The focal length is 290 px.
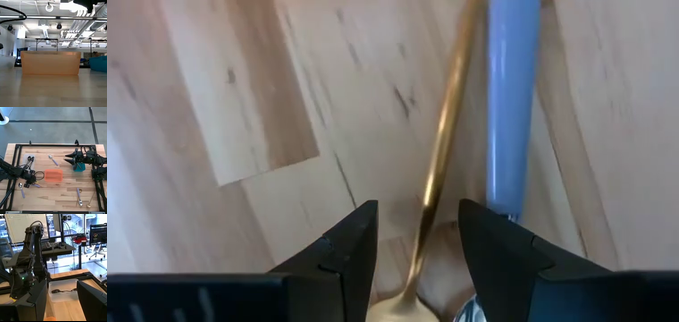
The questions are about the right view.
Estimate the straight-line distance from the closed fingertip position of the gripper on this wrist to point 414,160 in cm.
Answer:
2.1

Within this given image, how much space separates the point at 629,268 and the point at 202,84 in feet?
0.606

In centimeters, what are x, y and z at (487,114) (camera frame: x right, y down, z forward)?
(3.6, -1.9, 11.2)

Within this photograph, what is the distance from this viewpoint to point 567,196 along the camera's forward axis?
0.112 m

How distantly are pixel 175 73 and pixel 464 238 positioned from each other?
130mm

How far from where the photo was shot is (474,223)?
0.291 feet

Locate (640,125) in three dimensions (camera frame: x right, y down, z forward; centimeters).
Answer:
(9.5, -1.5, 11.0)

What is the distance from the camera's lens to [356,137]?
0.114 metres

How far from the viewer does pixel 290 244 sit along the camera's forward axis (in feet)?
0.383

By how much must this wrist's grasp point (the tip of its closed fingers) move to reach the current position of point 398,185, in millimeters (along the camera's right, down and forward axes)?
(-9, -10, 5)

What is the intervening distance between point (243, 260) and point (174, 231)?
1.24 inches

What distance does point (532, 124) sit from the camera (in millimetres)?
112

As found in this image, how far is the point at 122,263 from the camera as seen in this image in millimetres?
119

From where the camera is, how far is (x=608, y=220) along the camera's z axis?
0.112m

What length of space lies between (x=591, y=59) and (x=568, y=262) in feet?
0.285

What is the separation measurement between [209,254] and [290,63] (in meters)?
0.085

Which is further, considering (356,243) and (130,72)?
(130,72)

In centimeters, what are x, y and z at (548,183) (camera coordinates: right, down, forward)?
(6.0, 0.8, 11.2)

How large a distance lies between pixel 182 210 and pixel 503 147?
0.425ft

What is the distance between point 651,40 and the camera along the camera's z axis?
0.109m

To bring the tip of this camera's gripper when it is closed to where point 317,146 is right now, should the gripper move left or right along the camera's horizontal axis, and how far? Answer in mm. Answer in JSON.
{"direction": "left", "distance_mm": 41}

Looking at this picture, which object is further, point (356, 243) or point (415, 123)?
point (415, 123)

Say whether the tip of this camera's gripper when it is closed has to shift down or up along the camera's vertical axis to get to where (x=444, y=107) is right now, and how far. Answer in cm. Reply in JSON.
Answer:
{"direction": "up", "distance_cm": 4.1}

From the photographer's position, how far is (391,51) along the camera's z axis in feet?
0.369

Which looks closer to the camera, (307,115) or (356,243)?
(356,243)
